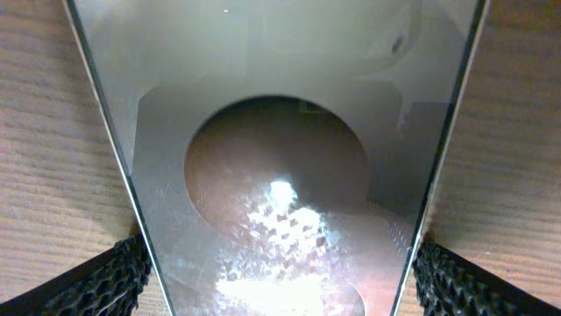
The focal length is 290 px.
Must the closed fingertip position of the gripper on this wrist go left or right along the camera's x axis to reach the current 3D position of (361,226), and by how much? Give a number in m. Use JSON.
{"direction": "right", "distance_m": 0.024}

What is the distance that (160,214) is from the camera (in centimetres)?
8.3

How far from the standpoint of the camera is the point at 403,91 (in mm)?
65

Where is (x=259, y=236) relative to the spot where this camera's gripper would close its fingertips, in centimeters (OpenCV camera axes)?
(-0.6, -1.0, -0.9)

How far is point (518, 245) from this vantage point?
0.299ft

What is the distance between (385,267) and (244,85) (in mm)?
74

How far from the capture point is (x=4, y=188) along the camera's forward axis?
3.22 inches

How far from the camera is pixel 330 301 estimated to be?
103mm

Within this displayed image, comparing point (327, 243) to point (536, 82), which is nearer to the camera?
point (536, 82)

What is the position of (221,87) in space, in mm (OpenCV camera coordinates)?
(-14, -16, 64)

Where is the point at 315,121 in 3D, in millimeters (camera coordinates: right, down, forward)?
(8, -9, 68)

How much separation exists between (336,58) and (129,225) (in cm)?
7.8

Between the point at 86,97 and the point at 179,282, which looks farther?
the point at 179,282

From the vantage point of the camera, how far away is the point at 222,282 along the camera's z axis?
0.318 feet

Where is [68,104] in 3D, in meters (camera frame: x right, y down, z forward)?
(-0.052, -0.013, 0.069)

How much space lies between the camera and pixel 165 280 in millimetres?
98

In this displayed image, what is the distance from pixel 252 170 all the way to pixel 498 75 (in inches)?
2.46

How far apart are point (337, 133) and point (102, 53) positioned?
0.056m

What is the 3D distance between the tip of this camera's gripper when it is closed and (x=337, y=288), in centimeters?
2.3

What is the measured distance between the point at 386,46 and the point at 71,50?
68 millimetres

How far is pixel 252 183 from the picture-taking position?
76 mm

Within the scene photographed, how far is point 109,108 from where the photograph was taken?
0.068 metres

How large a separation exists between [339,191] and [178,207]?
46 mm

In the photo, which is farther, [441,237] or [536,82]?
[441,237]
